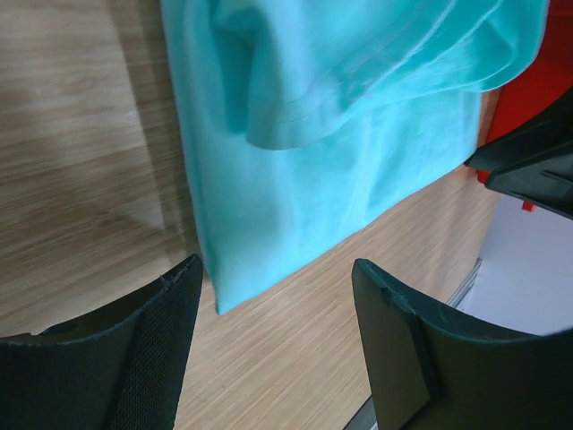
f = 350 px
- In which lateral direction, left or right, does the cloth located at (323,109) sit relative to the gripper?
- For the cloth, it's right.
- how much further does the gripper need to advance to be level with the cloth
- 24 mm forward.
